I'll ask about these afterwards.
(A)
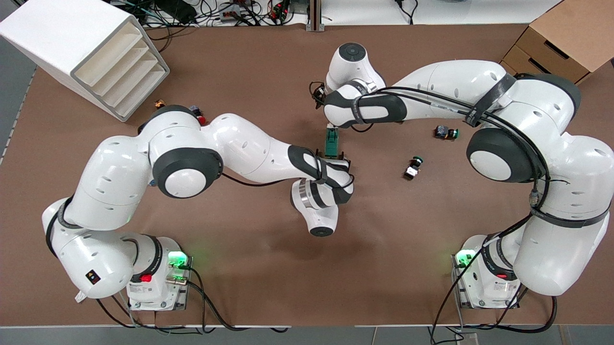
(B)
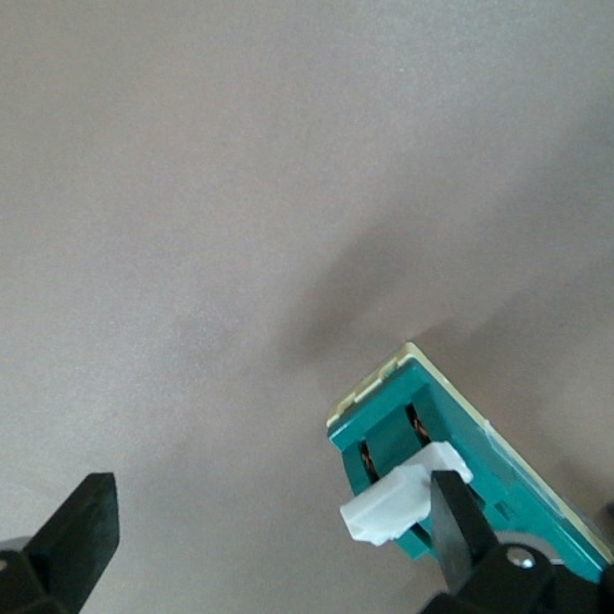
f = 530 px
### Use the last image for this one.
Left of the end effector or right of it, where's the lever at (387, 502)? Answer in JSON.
{"value": "right"}

